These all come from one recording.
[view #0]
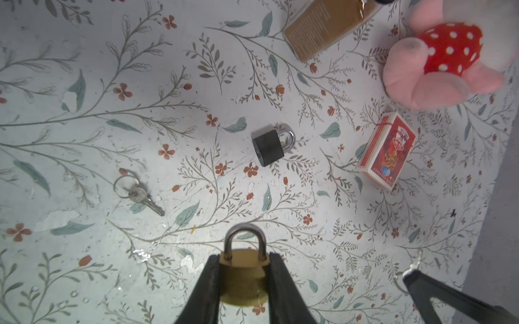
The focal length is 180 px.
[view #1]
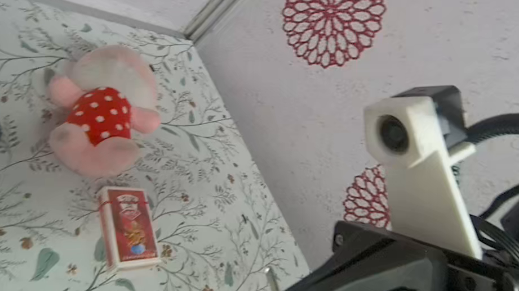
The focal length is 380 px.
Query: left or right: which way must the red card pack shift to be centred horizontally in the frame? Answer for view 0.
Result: left
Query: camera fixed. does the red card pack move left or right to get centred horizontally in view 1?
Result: right
